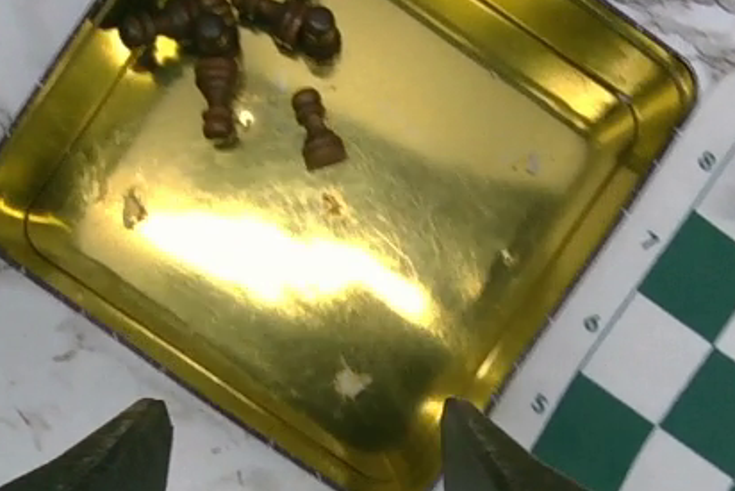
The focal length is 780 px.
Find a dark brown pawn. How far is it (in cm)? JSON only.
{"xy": [325, 147], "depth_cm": 27.0}
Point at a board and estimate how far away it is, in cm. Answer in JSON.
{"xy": [719, 390], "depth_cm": 29.0}
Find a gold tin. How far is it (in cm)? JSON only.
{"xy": [341, 291], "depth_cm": 28.5}
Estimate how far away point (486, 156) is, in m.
0.285
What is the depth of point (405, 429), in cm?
28.6
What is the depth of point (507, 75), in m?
0.284
